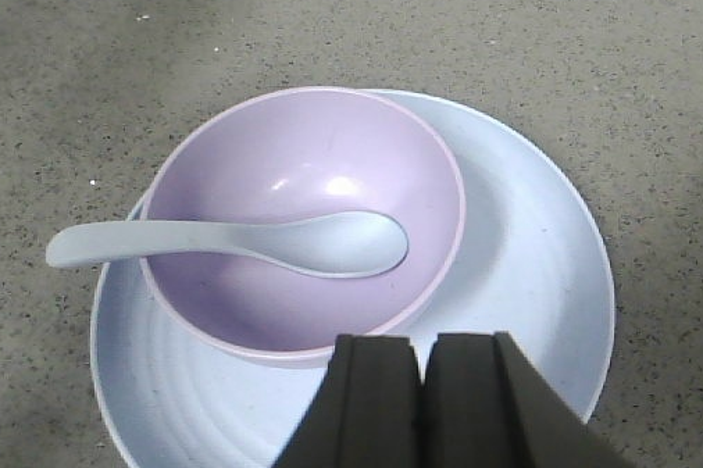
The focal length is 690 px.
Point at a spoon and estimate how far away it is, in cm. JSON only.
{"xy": [343, 245], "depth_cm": 33.4}
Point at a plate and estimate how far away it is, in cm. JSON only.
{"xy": [202, 418], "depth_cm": 28.7}
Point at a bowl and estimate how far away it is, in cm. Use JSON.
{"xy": [288, 154], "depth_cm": 33.9}
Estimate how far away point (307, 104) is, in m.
0.33
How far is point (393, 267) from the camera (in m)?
0.33
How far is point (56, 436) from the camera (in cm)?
29.6
